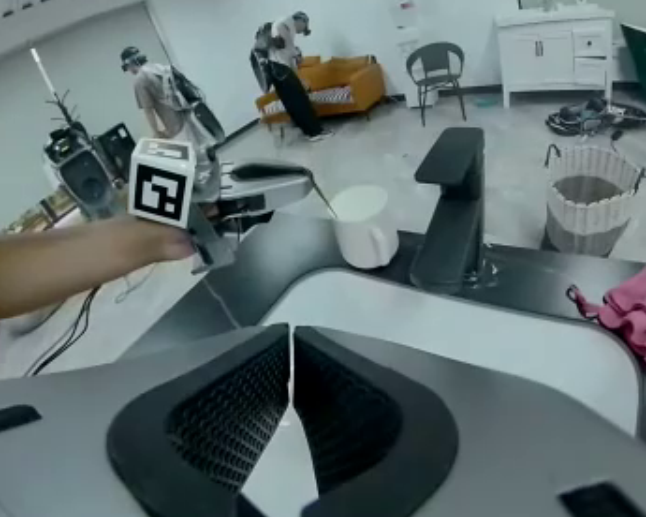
- Which sits closer to the camera, the surface at (165, 165) or the cup, in this frame?
= surface at (165, 165)
